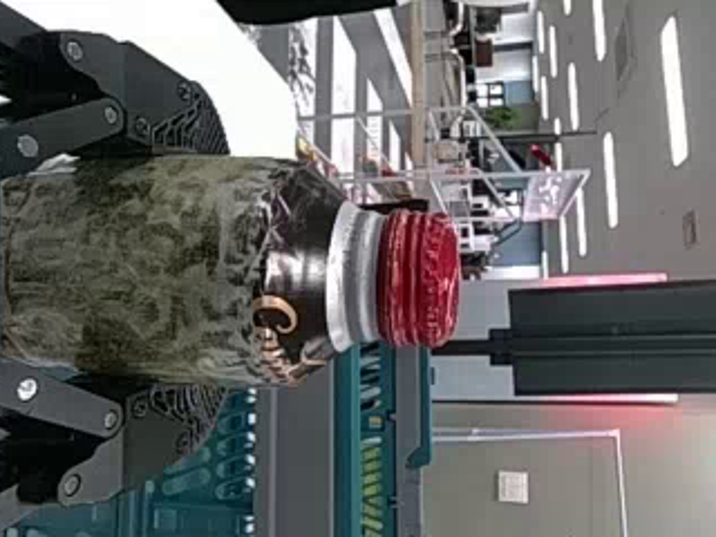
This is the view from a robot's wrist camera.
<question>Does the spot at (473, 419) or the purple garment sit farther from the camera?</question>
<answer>I can't spot any purple garment.</answer>
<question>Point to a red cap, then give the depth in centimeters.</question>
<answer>(421, 280), 13 centimeters</answer>
